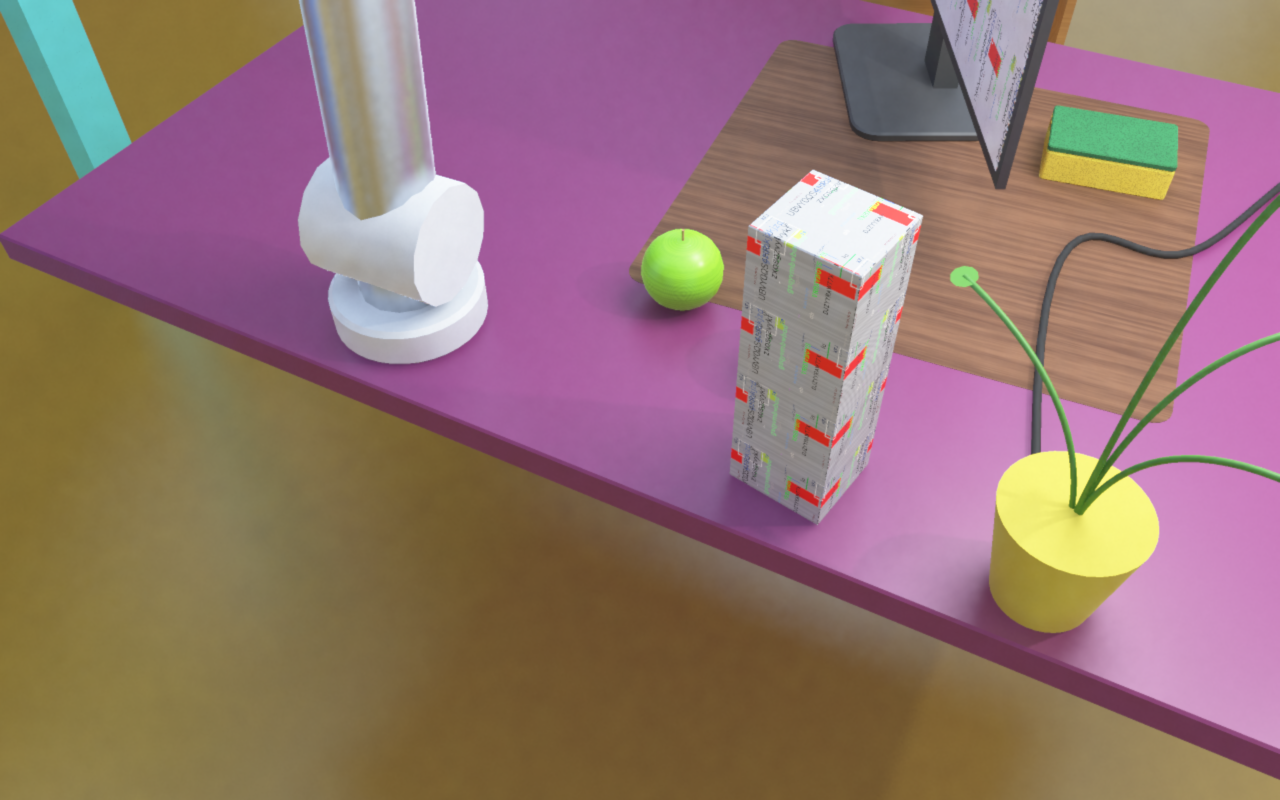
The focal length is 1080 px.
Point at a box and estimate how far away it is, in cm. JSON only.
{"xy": [817, 339], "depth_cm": 63.9}
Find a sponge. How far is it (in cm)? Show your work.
Position in the image: (1110, 152)
Endpoints: (1045, 140), (1177, 163)
Size in the image = √((1177 - 1045)² + (163 - 140)²) = 134 px
Physical size ≈ 11.5 cm
Distance from the camera = focal length · physical size / size in the image = 1080 · 11.5 / 134 = 92.7 cm
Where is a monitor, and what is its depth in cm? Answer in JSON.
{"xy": [923, 83], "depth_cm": 112.1}
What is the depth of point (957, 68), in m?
0.99
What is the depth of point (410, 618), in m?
1.45
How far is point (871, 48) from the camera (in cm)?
117.0
